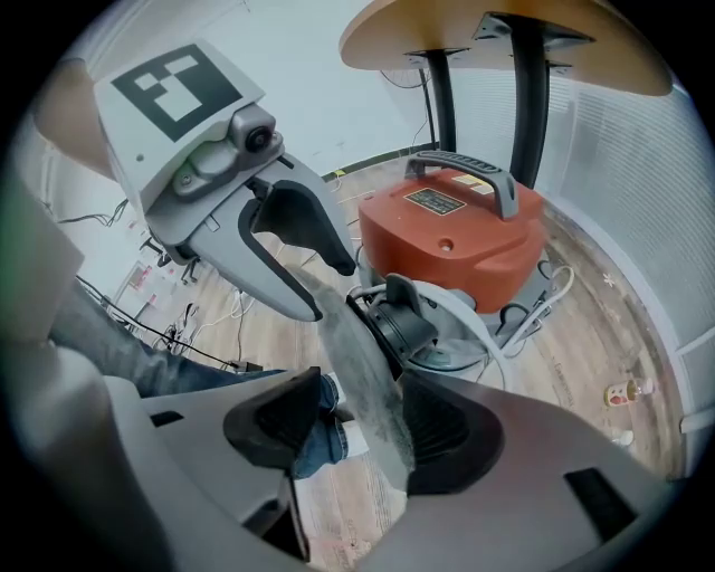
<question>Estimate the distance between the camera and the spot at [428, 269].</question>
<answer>13.3 centimetres</answer>
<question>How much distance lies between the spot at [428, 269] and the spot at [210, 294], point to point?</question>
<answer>149.6 centimetres</answer>
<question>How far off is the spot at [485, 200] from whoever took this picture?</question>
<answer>14.5 centimetres</answer>
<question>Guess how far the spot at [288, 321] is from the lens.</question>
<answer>67.9 centimetres</answer>
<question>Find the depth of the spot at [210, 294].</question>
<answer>103.0 centimetres</answer>
